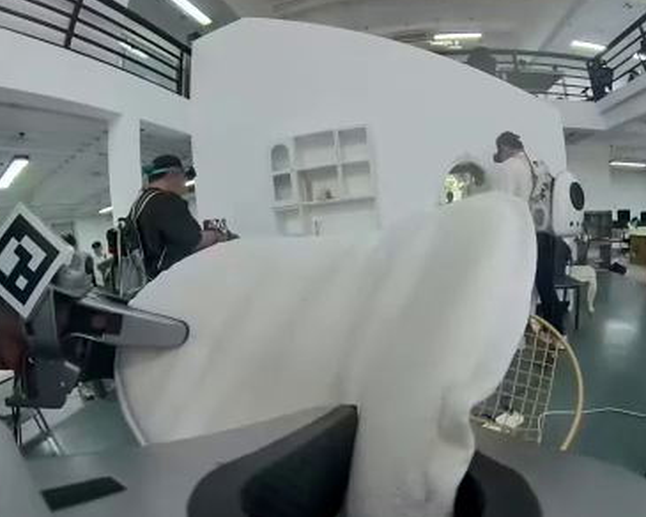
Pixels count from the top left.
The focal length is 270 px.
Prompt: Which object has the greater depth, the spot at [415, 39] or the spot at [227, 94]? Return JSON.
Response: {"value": "spot at [415, 39]"}

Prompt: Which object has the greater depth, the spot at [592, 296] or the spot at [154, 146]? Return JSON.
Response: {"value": "spot at [154, 146]"}

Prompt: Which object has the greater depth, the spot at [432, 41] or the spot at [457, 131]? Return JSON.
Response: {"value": "spot at [432, 41]"}

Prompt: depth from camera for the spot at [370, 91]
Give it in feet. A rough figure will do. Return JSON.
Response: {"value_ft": 8}

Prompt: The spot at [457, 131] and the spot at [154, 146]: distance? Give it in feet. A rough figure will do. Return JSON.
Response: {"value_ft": 11}

